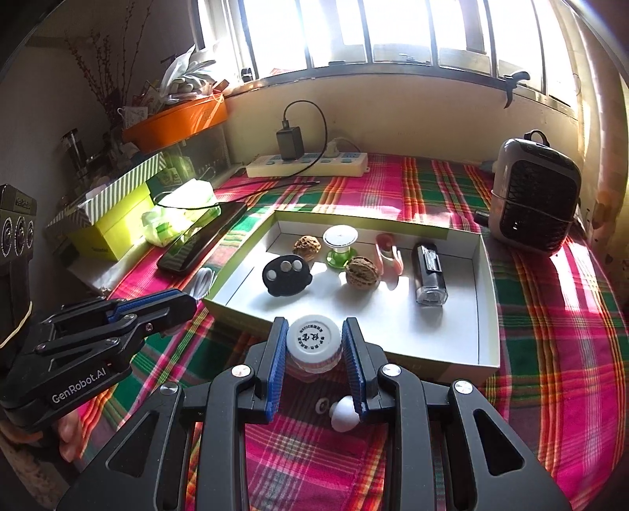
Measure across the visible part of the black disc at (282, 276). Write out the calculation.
Physical size ≈ 4.6 cm
Opposite edges: (263, 282), (309, 268)
Apparent size = √((309 − 263)² + (282 − 268)²) = 48 px
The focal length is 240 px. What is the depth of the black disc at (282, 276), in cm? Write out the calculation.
Distance from the camera = focal length × physical size / apparent size = 240 × 4.6 / 48 = 23.0 cm
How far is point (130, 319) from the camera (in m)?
0.10
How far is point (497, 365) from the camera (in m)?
0.11
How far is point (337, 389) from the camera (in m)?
0.16
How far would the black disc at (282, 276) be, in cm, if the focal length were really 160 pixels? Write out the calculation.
Distance from the camera = focal length × physical size / apparent size = 160 × 4.6 / 48 = 15.3 cm
